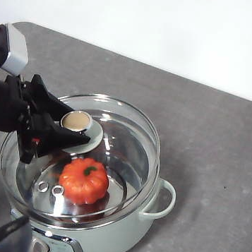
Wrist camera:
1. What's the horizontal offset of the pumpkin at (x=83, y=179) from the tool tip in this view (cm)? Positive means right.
-9.5
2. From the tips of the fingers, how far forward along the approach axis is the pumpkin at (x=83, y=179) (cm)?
34.5
